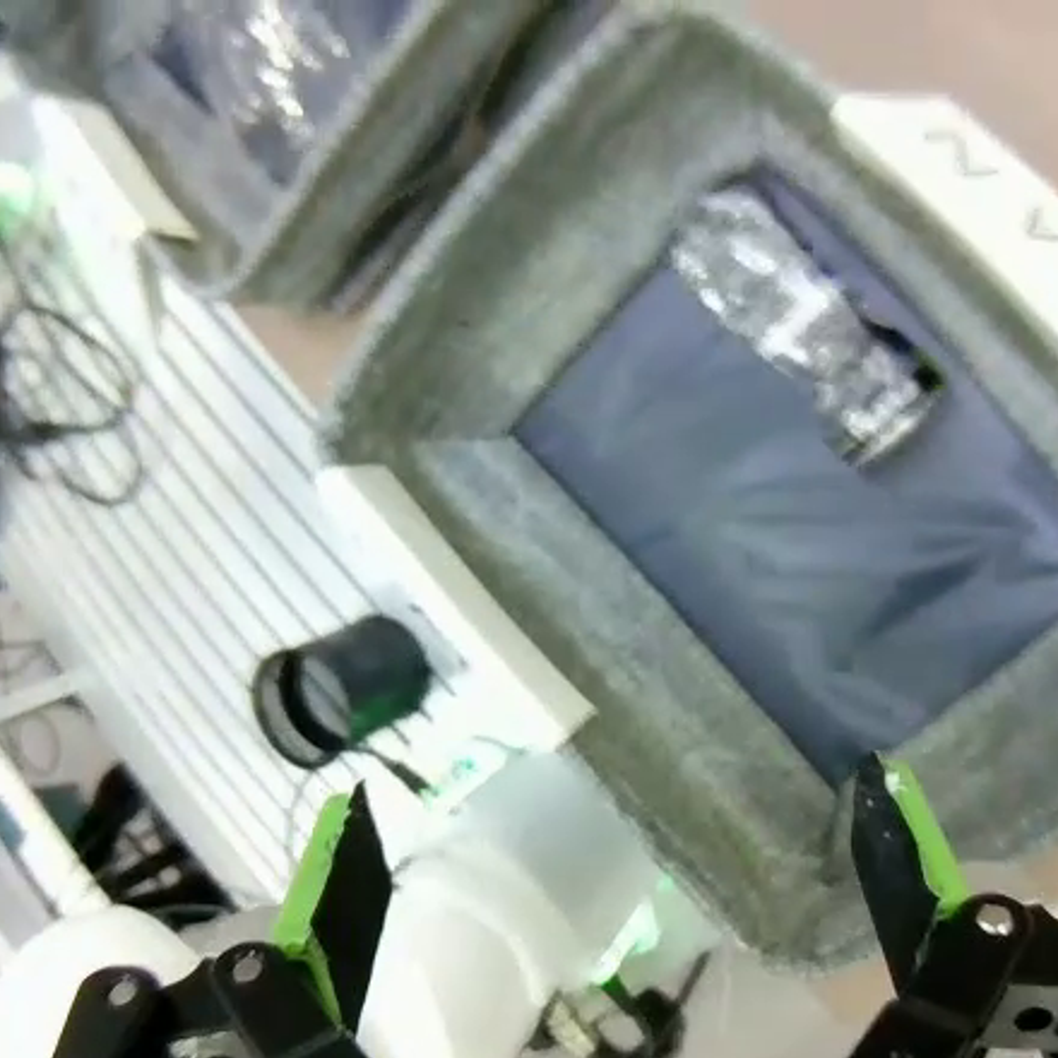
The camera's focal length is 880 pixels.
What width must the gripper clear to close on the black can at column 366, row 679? 70 millimetres
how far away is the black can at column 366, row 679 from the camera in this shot 552 millimetres
